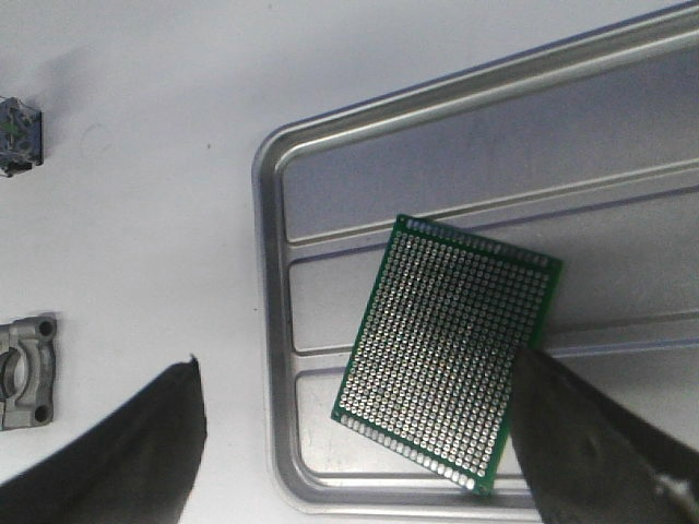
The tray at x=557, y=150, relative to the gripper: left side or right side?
Right
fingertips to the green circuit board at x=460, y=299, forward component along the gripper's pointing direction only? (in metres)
0.073 meters
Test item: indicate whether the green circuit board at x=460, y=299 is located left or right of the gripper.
Right
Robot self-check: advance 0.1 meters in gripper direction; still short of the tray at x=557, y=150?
No
